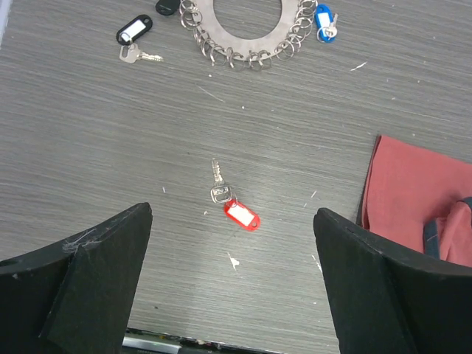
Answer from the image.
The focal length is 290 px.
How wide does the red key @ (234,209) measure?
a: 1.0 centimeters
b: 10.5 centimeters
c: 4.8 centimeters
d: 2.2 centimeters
d
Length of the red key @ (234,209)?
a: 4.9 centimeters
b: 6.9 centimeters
a
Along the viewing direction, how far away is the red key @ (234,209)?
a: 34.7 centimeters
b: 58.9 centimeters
a
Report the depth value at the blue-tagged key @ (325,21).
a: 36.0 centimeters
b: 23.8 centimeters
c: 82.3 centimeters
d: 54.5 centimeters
a
